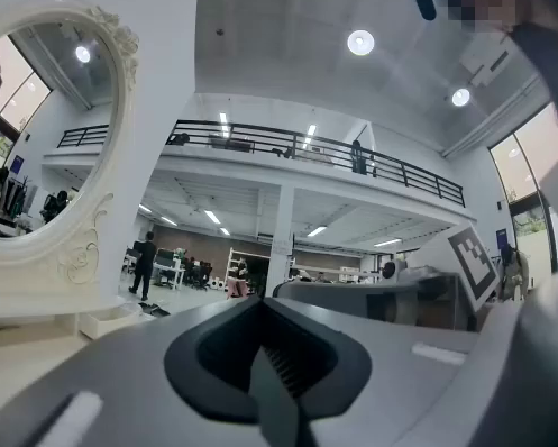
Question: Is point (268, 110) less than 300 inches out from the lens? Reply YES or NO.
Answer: YES

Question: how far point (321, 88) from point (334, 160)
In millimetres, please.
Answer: 1656 millimetres

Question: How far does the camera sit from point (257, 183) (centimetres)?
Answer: 272.2 centimetres

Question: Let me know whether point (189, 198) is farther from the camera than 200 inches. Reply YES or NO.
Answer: NO

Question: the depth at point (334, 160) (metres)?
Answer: 3.254 metres

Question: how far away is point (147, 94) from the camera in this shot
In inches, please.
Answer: 17.6 inches

